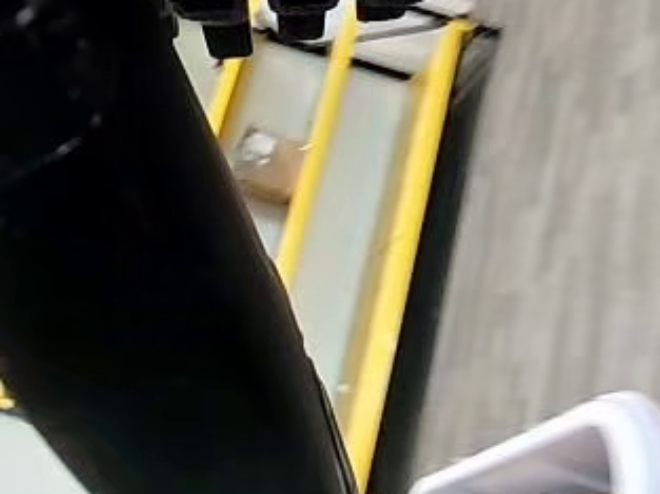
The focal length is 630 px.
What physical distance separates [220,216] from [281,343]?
19 mm

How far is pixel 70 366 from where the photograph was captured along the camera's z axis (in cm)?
6.3

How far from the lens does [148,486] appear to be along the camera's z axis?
0.076 meters

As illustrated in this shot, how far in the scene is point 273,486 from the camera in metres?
0.083

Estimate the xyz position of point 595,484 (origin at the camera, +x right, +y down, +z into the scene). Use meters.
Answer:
(0.205, 0.185, 0.551)

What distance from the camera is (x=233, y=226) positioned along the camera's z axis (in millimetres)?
66

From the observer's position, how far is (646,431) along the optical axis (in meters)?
0.433

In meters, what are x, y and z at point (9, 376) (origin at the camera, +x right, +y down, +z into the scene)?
(-0.033, 0.014, 0.063)

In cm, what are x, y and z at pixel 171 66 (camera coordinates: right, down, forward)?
(-1.5, -1.7, 5.8)

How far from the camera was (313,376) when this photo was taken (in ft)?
0.279

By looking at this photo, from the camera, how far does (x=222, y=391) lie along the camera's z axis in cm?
7.1

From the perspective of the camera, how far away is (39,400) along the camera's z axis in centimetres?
6.5

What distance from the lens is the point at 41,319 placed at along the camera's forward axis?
0.195 feet
